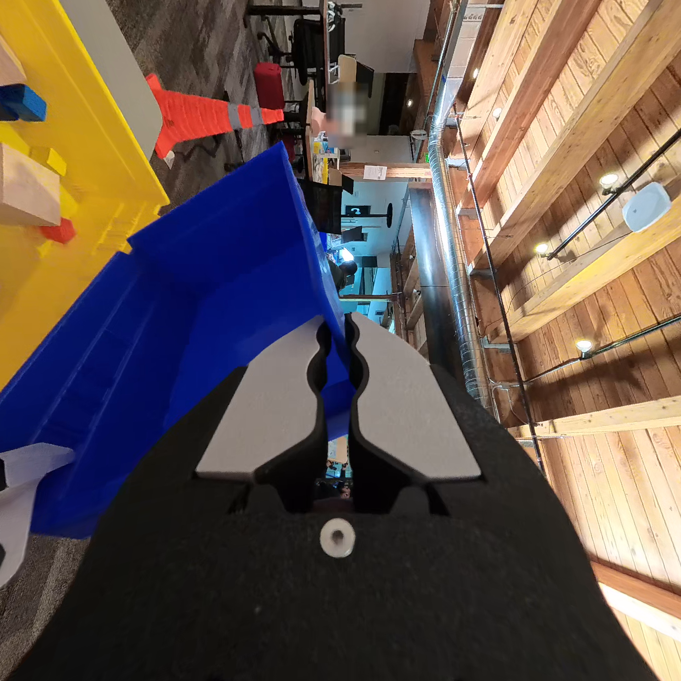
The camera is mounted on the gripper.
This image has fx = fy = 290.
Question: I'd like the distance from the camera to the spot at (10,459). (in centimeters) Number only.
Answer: 13.9

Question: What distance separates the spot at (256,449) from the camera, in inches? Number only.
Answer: 2.7

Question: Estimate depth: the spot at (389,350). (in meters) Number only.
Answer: 0.102

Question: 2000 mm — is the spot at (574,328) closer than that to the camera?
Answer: no

